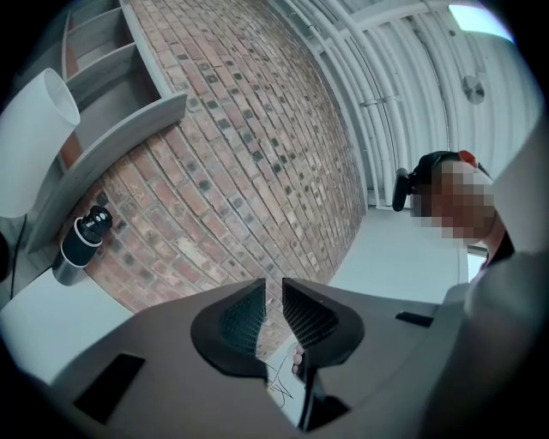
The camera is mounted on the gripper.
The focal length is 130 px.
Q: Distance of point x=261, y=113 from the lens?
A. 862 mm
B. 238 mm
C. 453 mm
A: C. 453 mm
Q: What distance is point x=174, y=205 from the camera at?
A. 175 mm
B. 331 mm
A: B. 331 mm
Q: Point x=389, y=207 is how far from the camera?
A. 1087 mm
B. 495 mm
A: A. 1087 mm
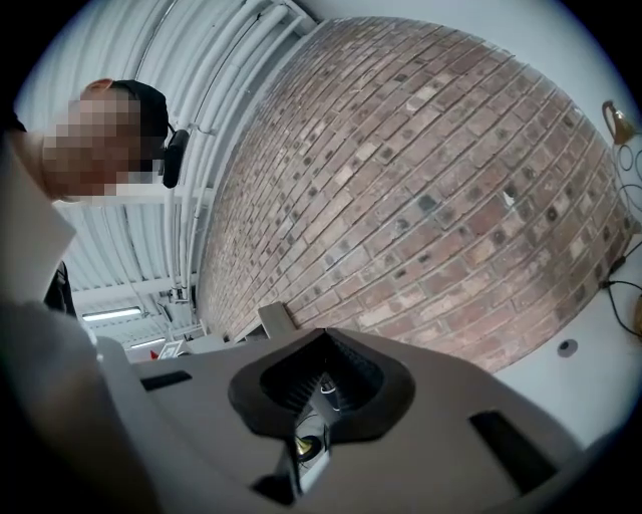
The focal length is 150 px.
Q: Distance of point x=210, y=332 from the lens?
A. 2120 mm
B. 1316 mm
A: A. 2120 mm
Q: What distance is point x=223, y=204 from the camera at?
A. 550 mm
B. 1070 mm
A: B. 1070 mm
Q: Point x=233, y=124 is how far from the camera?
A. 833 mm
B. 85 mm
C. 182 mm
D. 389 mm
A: A. 833 mm
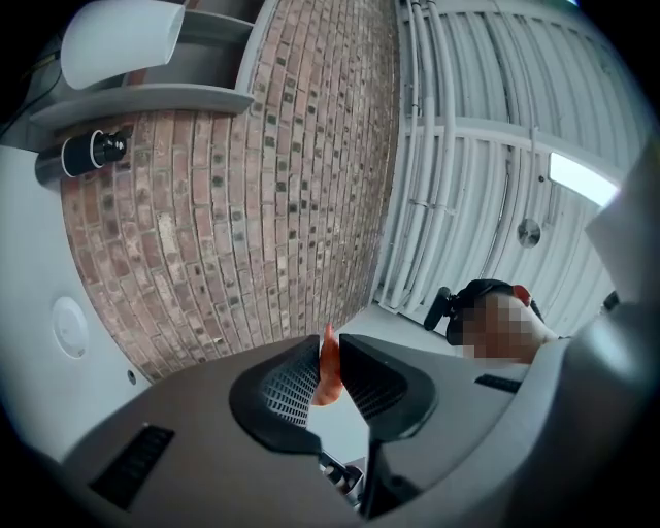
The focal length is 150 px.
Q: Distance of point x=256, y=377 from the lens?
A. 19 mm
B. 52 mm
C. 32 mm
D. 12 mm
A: B. 52 mm
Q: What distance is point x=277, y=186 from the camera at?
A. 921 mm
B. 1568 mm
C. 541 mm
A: C. 541 mm
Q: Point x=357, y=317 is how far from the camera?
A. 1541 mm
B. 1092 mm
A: A. 1541 mm
